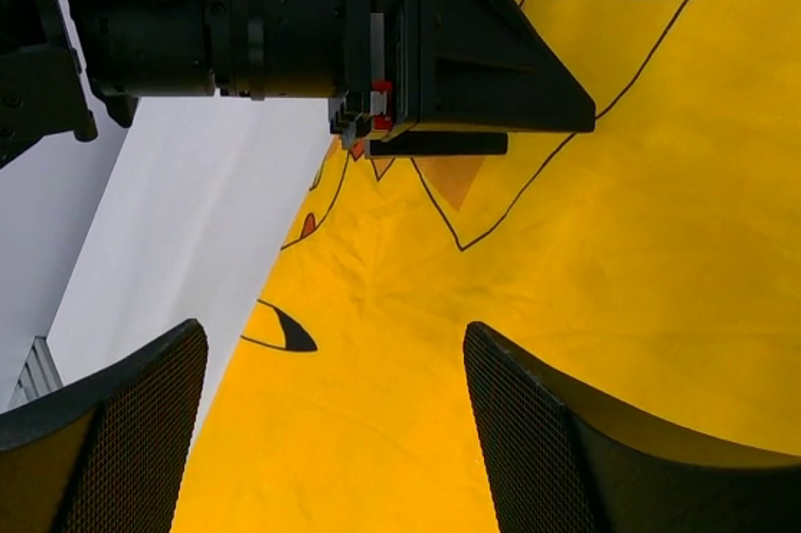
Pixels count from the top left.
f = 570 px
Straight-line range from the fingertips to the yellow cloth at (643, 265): 16.9 centimetres.
